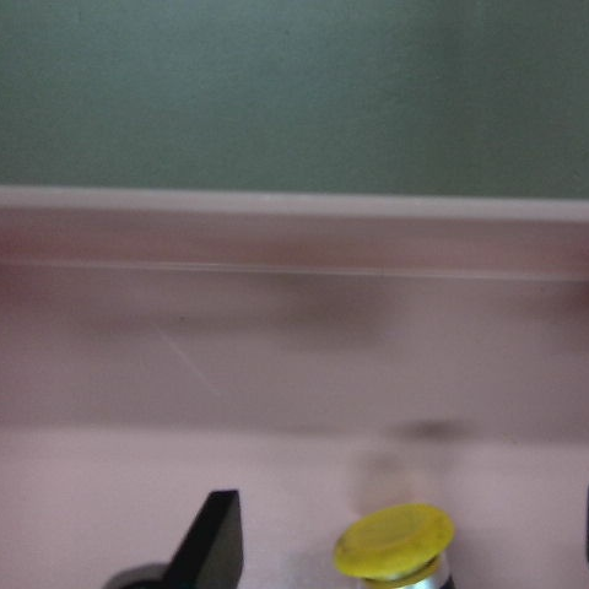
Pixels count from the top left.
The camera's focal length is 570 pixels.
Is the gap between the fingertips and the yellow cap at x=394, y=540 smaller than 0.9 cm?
No.
